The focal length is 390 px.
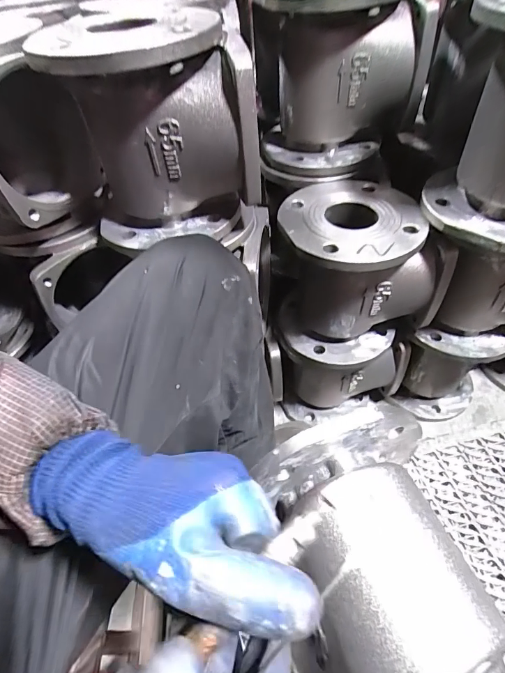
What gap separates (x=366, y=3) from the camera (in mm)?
407

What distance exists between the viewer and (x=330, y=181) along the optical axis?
539 millimetres

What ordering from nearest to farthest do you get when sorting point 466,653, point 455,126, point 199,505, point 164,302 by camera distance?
point 199,505 < point 466,653 < point 164,302 < point 455,126

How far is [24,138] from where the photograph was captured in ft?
1.595

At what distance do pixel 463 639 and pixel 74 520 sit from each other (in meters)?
0.240

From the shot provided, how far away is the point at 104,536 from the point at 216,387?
179 millimetres

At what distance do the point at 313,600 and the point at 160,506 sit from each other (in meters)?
0.082

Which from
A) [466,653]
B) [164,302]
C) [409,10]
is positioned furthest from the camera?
[409,10]

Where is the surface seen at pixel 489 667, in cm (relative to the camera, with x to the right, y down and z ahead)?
(14.1, 19.8, 23.3)

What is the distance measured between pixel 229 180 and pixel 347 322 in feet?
0.806

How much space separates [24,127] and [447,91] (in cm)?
54.2

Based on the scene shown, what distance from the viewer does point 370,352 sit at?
57.1 centimetres

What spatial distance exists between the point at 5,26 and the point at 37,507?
476mm

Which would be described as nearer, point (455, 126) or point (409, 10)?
point (409, 10)

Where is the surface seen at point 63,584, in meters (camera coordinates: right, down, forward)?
(-0.131, 0.173, 0.272)

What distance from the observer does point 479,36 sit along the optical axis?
44.8 cm

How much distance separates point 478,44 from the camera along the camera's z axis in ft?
1.482

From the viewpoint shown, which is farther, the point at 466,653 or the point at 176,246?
the point at 176,246

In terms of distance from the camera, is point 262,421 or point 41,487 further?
point 262,421

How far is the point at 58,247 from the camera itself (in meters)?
0.493

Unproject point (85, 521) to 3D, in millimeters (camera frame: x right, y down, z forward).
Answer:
(-85, 94, 198)

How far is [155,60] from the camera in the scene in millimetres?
313

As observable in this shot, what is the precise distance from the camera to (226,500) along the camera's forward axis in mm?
198
